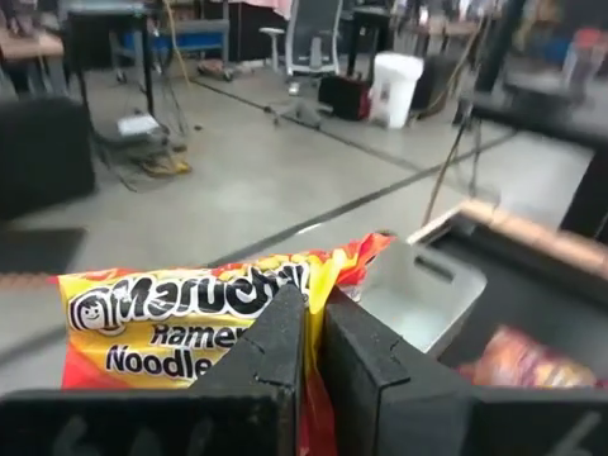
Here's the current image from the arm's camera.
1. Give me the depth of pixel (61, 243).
Approximately 199.6 cm.
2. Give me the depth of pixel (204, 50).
Approximately 469.8 cm.
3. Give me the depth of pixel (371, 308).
Approximately 55.4 cm.
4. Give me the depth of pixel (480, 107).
Approximately 107.9 cm.
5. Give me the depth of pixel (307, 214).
Approximately 251.0 cm.
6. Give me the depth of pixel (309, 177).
Approximately 295.4 cm.
